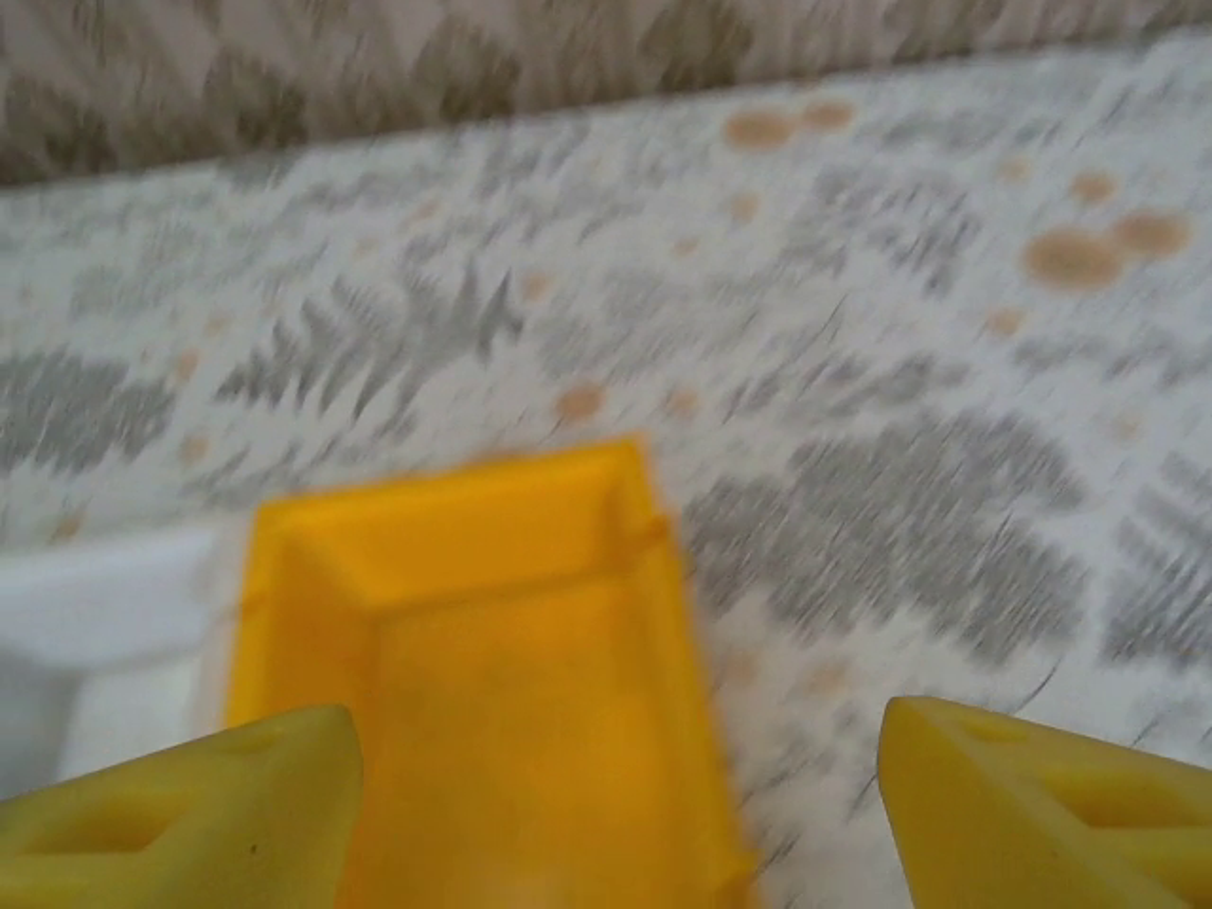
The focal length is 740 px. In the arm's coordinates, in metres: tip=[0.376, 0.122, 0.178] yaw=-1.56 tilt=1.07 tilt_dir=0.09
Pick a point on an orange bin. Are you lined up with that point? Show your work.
Orange bin: at (495, 616)
Spot straight below the gripper: (676, 843)
Offset right in the image ~ -0.068 m
Offset up in the image ~ 0.088 m
Image right, in the arm's axes = (cos(yaw), sin(yaw)) = (cos(-1.56), sin(-1.56)) = (0.011, -1.000)
Image up, in the arm's axes = (-sin(yaw), cos(yaw)) = (1.000, 0.011)
Move = offset right * image right + offset up * image up = -0.068 * (0.011, -1.000) + 0.088 * (1.000, 0.011) = (0.087, 0.069) m
New position = tip + move = (0.376, 0.122) + (0.087, 0.069) = (0.463, 0.191) m
Length of the move = sqrt(0.087**2 + 0.069**2) = 0.111 m
Lined up (within 0.02 m)? 0.111 >= 0.02, so no
